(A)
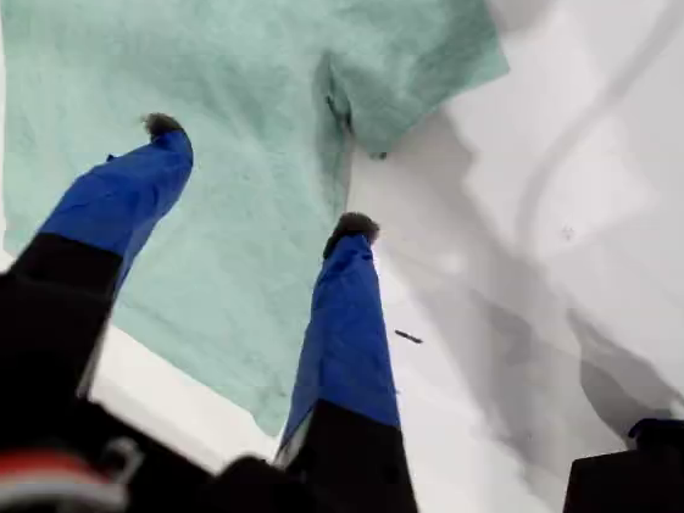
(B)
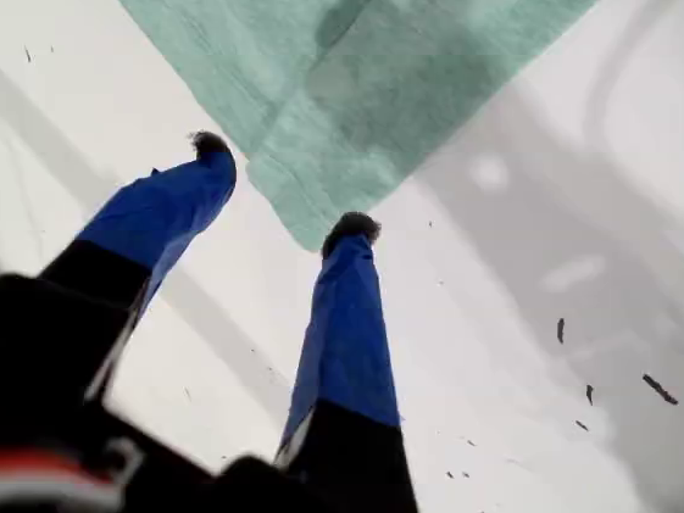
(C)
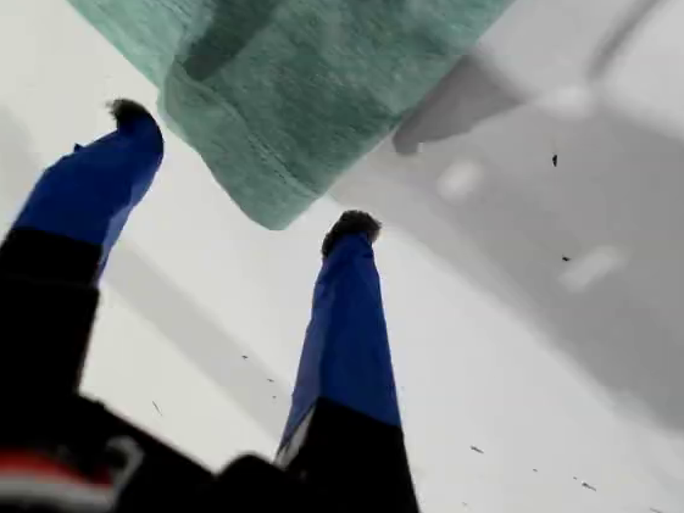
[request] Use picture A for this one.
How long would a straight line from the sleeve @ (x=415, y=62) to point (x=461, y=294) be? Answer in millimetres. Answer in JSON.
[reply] {"value_mm": 115}
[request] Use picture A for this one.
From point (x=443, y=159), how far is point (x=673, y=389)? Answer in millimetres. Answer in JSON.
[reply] {"value_mm": 145}
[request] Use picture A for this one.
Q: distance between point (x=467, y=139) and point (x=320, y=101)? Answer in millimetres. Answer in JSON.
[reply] {"value_mm": 81}
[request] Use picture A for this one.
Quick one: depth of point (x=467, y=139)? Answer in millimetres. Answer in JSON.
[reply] {"value_mm": 285}
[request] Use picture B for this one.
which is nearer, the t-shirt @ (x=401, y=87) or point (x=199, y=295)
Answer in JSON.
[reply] {"value": "t-shirt @ (x=401, y=87)"}
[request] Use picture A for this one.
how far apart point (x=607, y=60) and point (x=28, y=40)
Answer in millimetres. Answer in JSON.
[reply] {"value_mm": 345}
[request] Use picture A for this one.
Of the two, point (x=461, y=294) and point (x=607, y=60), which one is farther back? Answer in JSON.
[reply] {"value": "point (x=461, y=294)"}
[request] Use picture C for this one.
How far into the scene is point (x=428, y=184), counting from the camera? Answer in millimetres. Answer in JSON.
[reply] {"value_mm": 152}
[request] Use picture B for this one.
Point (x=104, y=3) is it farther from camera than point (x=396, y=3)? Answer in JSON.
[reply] {"value": true}
